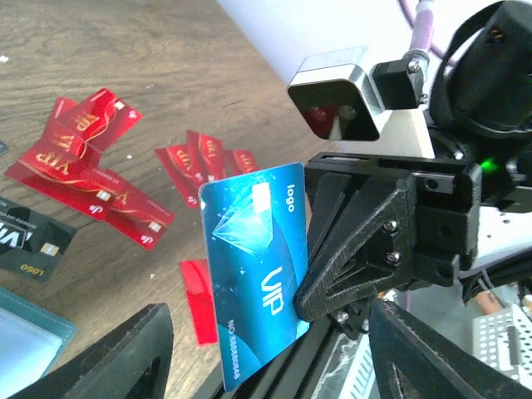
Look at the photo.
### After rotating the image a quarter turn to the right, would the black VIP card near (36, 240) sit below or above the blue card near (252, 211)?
above

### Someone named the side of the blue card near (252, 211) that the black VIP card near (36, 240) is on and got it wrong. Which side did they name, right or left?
right

